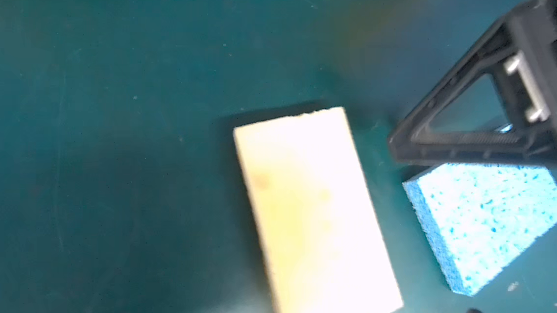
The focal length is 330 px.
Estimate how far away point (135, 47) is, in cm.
19.6
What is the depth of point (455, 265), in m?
0.21
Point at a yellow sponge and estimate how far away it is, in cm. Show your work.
Location: (316, 219)
Edges: (258, 238), (374, 210)
Size in pixels = √((374 - 258)² + (238 - 210)²) = 119 px
Real size ≈ 6.9 cm
Distance = focal length · real size / size in pixels = 330 · 6.9 / 119 = 19.1 cm
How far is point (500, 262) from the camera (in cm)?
22.1
